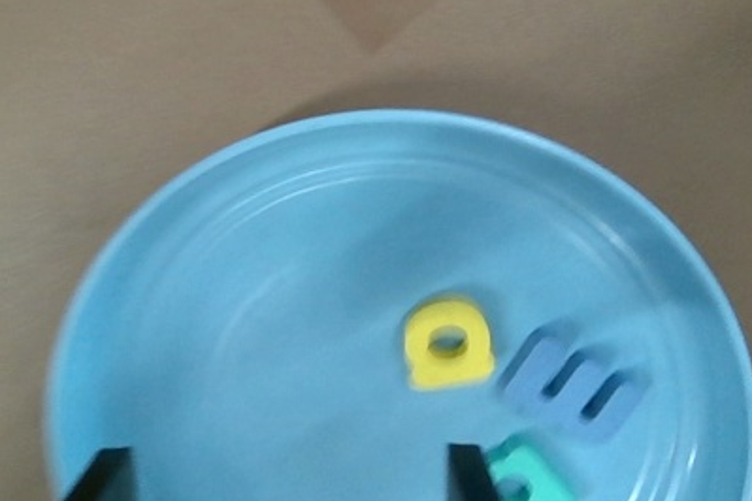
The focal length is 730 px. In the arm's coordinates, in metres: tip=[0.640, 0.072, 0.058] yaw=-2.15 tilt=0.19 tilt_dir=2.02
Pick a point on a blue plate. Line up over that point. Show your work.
Blue plate: at (228, 347)
Where the gripper would land: (321, 362)
Error right in the image ≈ -0.027 m
Error up in the image ≈ 0.005 m
Image right, in the arm's axes = (cos(yaw), sin(yaw)) = (cos(-2.15), sin(-2.15)) = (-0.547, -0.837)
Image up, in the arm's axes = (-sin(yaw), cos(yaw)) = (0.837, -0.547)
Move = error right * image right + error up * image up = -0.027 * (-0.547, -0.837) + 0.005 * (0.837, -0.547) = (0.019, 0.020) m
New position = tip + move = (0.640, 0.072) + (0.019, 0.020) = (0.659, 0.092) m
Distance to move = sqrt(0.019^2 + 0.020^2) = 0.028 m
Lined up before moving (within 0.02 m)? 0.028 >= 0.02, so no
